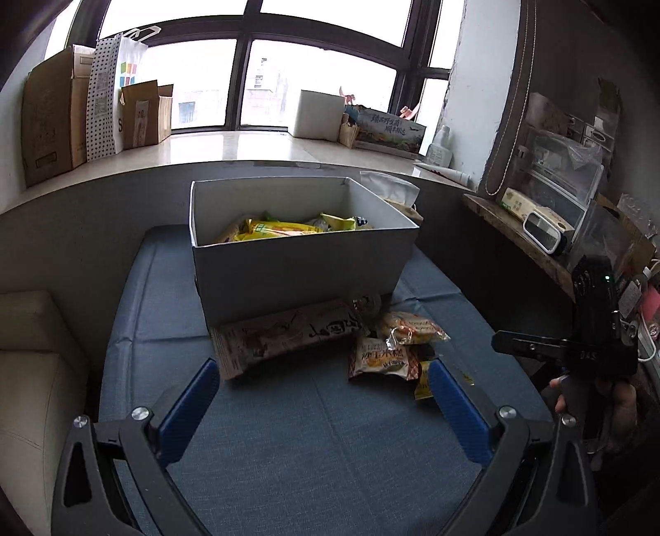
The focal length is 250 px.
depth of the point at column 282, row 324 285 mm
Quick one: depth of the point at column 433, row 85? 768 mm
which of the point at column 507, row 291 and the point at column 413, row 254 does the camera see from farther away the point at column 507, row 291
What's the length of the vector from the point at column 162, row 373 to the point at column 433, row 85? 1282 mm
